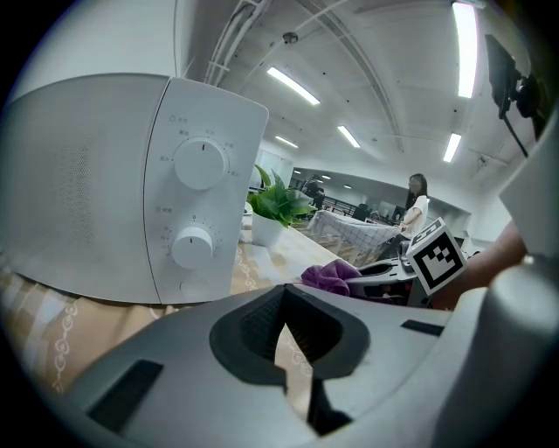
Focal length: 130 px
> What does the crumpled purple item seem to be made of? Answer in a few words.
Soft fabric
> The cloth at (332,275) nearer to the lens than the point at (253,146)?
Nope.
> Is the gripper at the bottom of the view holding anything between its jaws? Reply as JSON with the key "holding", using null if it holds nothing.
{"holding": null}
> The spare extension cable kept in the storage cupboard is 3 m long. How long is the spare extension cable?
The spare extension cable is 3 m long.
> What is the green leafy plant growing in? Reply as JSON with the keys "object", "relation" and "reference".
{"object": "green leafy plant", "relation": "in", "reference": "white pot"}
